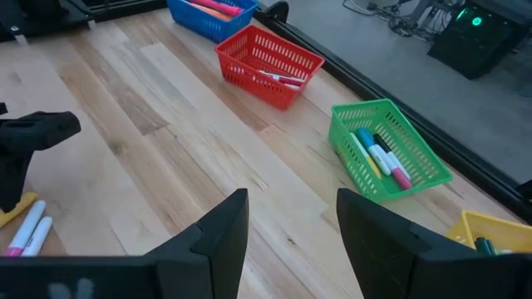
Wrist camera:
**Question:** With the camera turning rightward, would whatever is at the centre of the current view leave the shot earlier or later than the pink cap near column 397, row 174?
**Answer:** earlier

**Question:** Drag the green basket near column 376, row 115 horizontally toward the nearest side edge of the frame. Which of its sides is at the front, left or right?
**Answer:** right

**Question:** Does the pink cap near column 397, row 174 appear somewhere other than right of the photo's centre?
**Answer:** no

